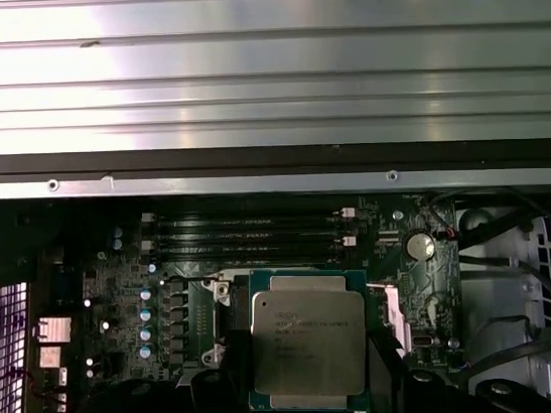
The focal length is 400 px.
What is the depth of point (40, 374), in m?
0.276
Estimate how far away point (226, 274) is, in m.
0.302
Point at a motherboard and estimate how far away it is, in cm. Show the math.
Position in the image: (168, 284)
Opposite edges: (81, 296), (458, 277)
Size in pixels = sqrt((458 - 81)^2 + (296 - 277)^2) = 377 px
Real size ≈ 28.6 cm
Distance from the camera = focal length * real size / size in pixels = 400 * 28.6 / 377 = 30.3 cm
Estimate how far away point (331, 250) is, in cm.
29.9
